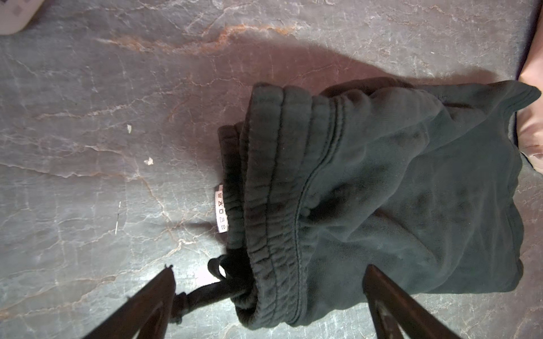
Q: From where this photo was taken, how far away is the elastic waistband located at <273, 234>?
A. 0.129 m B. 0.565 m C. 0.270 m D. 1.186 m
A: A.
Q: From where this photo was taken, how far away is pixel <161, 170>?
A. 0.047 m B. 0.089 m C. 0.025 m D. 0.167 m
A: D.
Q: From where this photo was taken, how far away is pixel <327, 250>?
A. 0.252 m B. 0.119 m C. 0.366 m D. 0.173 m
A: D.
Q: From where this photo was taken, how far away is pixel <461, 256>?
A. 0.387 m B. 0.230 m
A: B.
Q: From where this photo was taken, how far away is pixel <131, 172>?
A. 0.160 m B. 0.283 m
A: A.
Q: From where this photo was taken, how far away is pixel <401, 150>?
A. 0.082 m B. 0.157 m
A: B.
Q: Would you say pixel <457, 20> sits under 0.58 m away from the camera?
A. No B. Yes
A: B.
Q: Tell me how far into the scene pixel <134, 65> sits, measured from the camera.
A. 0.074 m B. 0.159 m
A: B.
